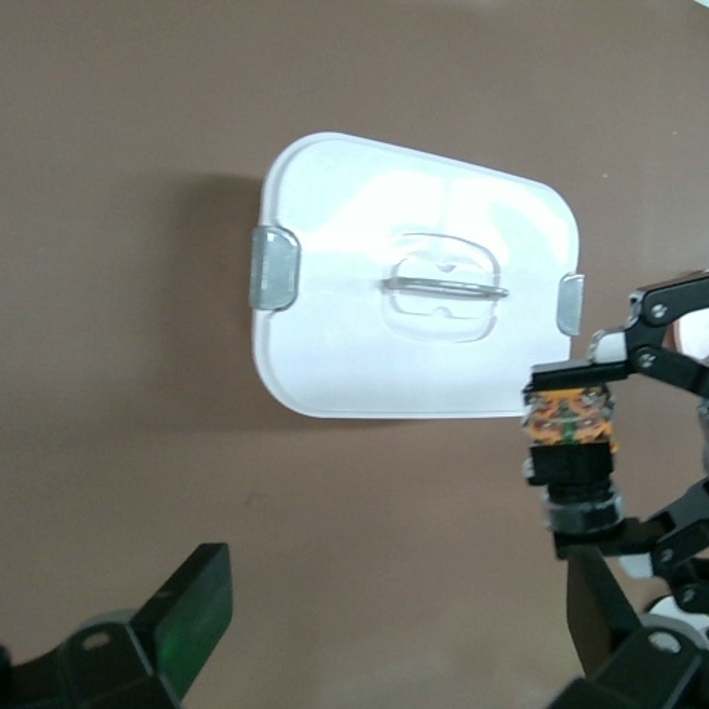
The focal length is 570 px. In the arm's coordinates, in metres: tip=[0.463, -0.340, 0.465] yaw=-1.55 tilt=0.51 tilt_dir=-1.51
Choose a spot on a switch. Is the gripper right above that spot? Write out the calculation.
Switch: pixel (570, 415)
Spot straight below the gripper: (197, 399)
Gap right in the image ≈ 0.082 m
Gap up in the image ≈ 0.036 m (measured in the arm's xy plane; from this camera angle, the point appears below the landing spot)
Image right, in the arm's axes = (cos(yaw), sin(yaw)) = (cos(-1.55), sin(-1.55)) = (0.021, -1.000)
Image up, in the arm's axes = (-sin(yaw), cos(yaw)) = (1.000, 0.021)
Move = gap right * image right + gap up * image up = 0.082 * (0.021, -1.000) + 0.036 * (1.000, 0.021) = (0.038, -0.081) m
Goal = tip + move = (0.463, -0.340) + (0.038, -0.081) = (0.501, -0.421) m
Distance to move = sqrt(0.038^2 + (-0.081)^2) = 0.089 m
Lined up (within 0.02 m)? 0.089 >= 0.02, so no
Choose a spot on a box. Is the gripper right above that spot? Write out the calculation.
Box: pixel (402, 297)
Spot straight below the gripper: (197, 399)
Gap right in the image ≈ 0.158 m
Gap up in the image ≈ 0.095 m
Image right, in the arm's axes = (cos(yaw), sin(yaw)) = (cos(-1.55), sin(-1.55)) = (0.021, -1.000)
Image up, in the arm's axes = (-sin(yaw), cos(yaw)) = (1.000, 0.021)
Move = gap right * image right + gap up * image up = 0.158 * (0.021, -1.000) + 0.095 * (1.000, 0.021) = (0.098, -0.156) m
Goal = tip + move = (0.463, -0.340) + (0.098, -0.156) = (0.561, -0.496) m
Distance to move = sqrt(0.098^2 + (-0.156)^2) = 0.184 m
Lined up (within 0.02 m)? 0.184 >= 0.02, so no
